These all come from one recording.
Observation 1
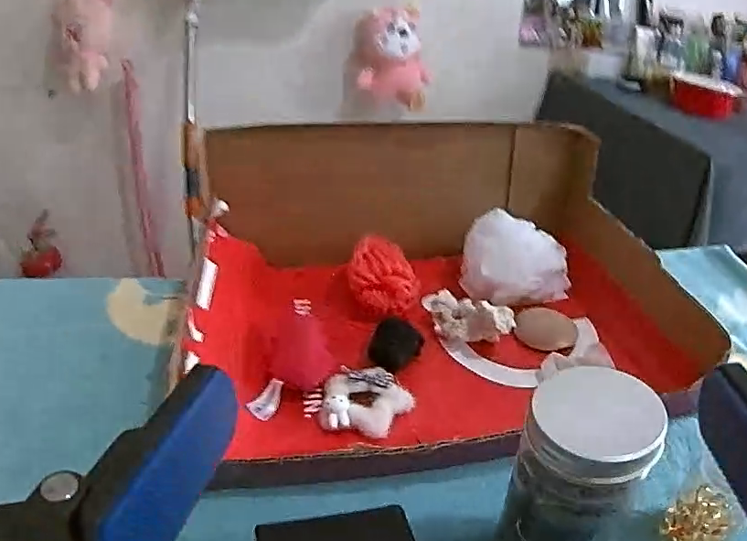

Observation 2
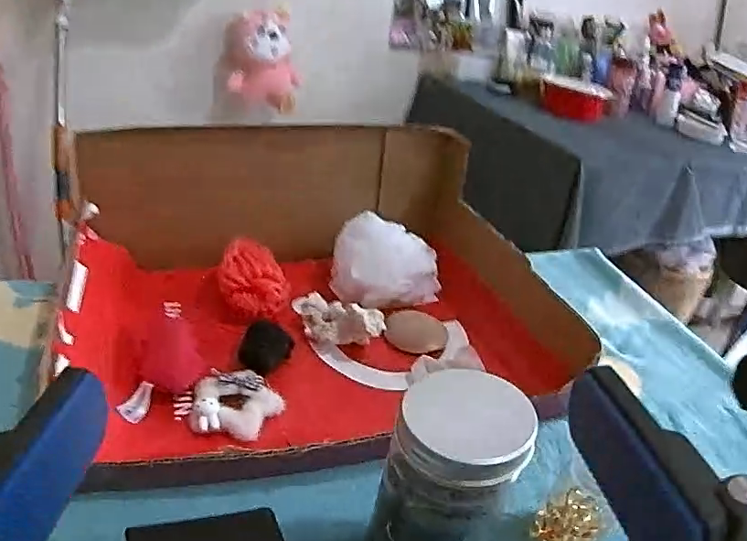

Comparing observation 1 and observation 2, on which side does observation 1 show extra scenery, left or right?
left

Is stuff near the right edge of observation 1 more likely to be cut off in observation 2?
no

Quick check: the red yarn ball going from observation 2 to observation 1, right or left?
right

